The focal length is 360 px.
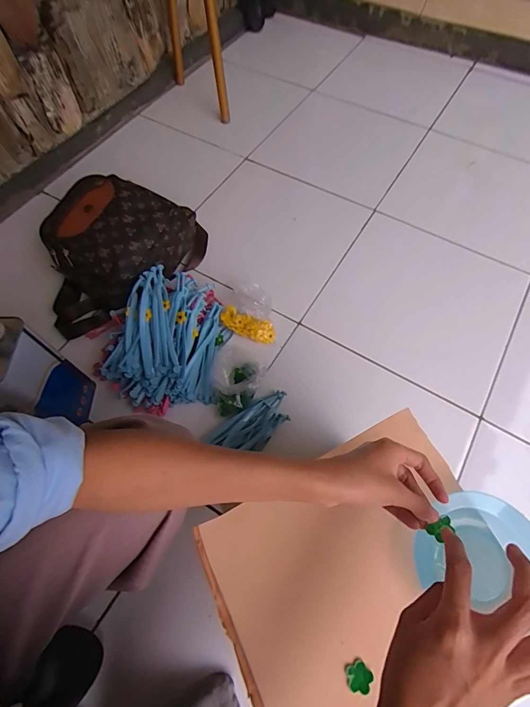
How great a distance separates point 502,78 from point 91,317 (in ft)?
4.39

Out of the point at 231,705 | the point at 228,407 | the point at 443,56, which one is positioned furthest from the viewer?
the point at 443,56

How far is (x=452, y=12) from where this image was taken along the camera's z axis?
1.12 m

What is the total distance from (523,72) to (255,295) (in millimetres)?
1128

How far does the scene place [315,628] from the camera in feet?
1.12

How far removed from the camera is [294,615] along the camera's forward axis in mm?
346

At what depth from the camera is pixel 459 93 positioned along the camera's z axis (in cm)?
111.2

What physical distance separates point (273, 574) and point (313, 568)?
1.59 inches

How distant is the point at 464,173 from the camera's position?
1.02 metres

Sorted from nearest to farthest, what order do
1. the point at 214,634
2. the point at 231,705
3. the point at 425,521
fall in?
the point at 425,521 → the point at 231,705 → the point at 214,634

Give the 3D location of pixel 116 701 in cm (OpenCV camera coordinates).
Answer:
(-20.6, 48.2, 49.8)

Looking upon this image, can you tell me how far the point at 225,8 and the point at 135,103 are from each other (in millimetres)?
498

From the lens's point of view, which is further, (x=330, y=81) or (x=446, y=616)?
(x=330, y=81)

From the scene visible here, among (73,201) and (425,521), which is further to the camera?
(73,201)

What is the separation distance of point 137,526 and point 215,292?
1.759 feet

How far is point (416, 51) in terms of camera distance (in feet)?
3.80

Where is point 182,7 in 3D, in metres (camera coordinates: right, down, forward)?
(-0.234, -0.981, 1.017)

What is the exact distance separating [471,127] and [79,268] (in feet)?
4.13

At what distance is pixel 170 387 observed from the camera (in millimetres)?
671

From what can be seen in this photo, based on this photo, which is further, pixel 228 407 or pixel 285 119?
pixel 285 119

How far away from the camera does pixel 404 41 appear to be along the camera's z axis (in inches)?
47.17

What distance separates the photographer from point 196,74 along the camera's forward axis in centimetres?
112.9

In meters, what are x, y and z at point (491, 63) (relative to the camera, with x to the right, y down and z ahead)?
(0.710, -0.909, 1.123)
